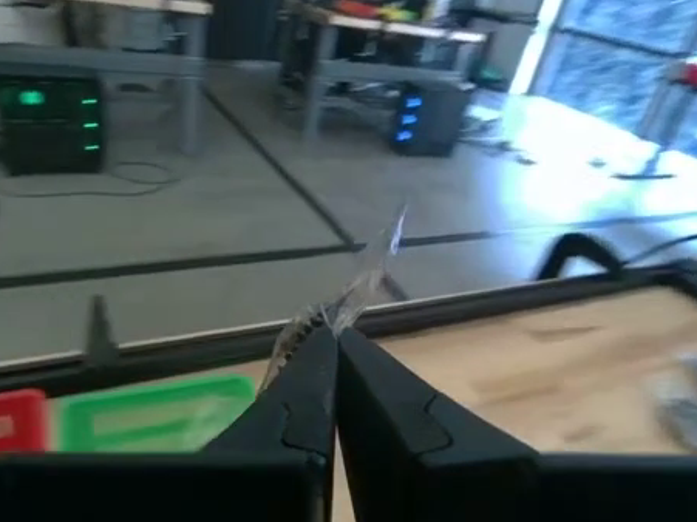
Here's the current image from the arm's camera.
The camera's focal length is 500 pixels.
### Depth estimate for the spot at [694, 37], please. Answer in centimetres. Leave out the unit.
439

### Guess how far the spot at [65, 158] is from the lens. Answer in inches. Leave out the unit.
99

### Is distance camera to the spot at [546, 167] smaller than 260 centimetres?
Nope.

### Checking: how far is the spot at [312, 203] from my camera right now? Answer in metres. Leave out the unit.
2.81

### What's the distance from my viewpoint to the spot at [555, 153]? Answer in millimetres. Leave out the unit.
4595

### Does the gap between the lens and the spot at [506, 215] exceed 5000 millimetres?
Nope.

